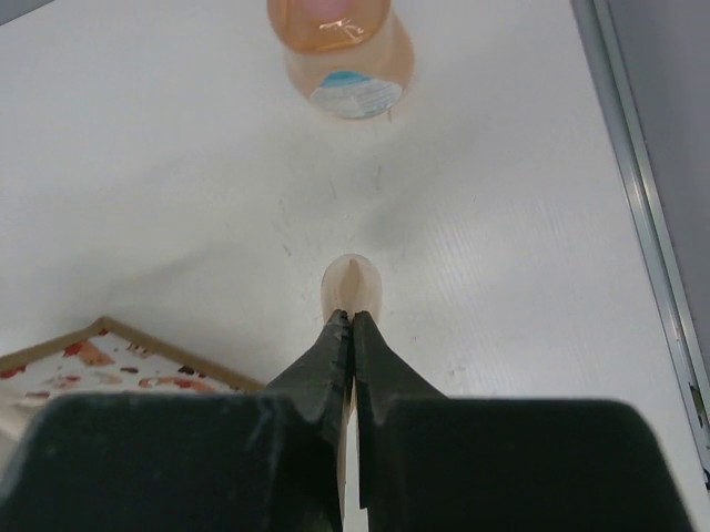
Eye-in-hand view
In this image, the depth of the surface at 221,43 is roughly 0.383m.
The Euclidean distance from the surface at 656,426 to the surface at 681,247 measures 0.159m.
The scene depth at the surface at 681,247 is 0.364m.
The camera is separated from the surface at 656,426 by 0.380m.
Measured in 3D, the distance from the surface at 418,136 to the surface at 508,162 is 0.080m.
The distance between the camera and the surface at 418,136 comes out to 0.374m.
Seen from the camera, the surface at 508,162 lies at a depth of 0.368m.
